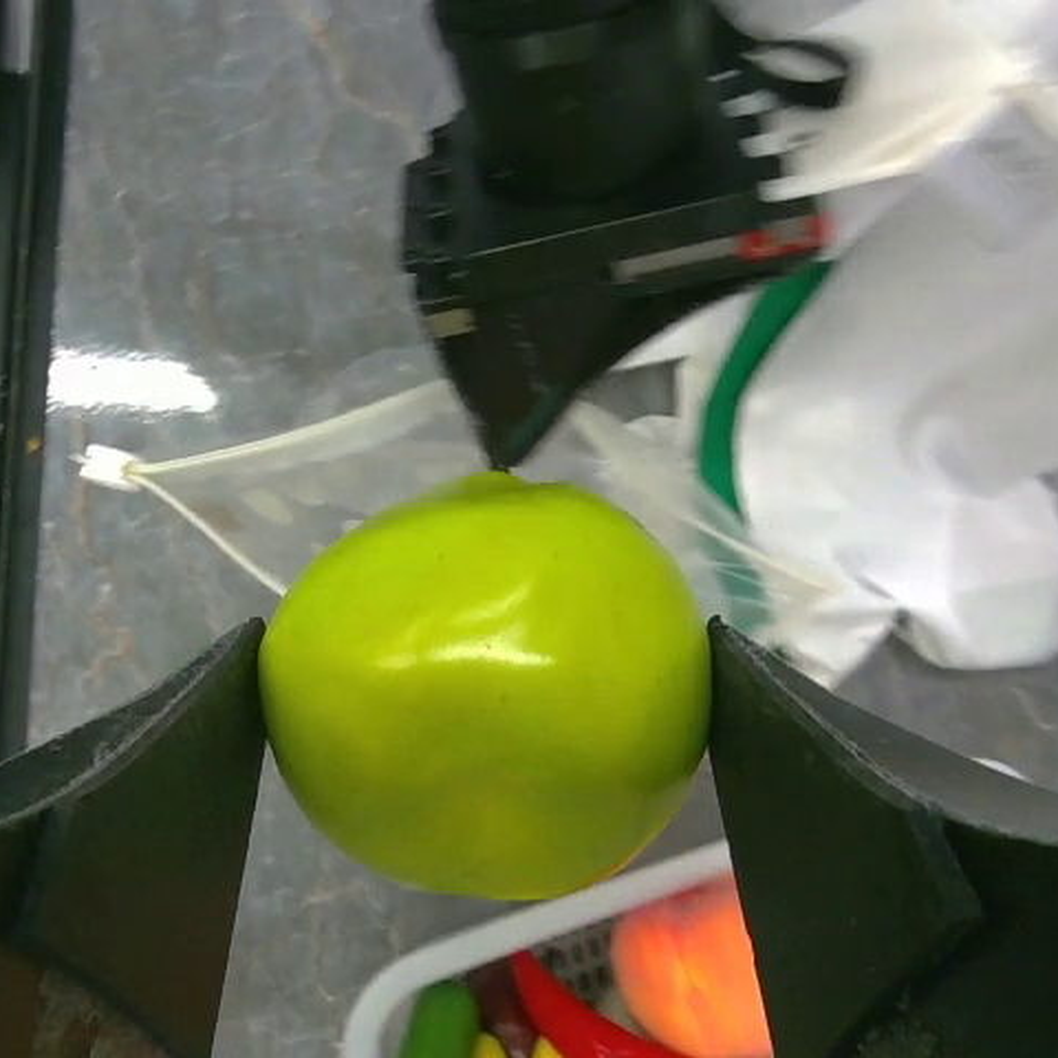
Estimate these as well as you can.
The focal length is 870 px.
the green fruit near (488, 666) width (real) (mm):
70
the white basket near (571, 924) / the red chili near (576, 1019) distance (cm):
3.7
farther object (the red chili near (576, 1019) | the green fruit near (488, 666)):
red chili
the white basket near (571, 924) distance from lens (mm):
355
